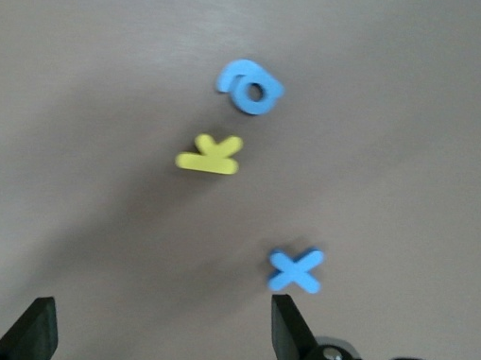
The span of the blue letter @ (250, 87) from edge to edge is 1.3 in.
The distance of the blue letter @ (250, 87) from the blue cross @ (296, 270) is about 4.5 in.
The depth of the blue cross @ (296, 270) is 8.7 in.
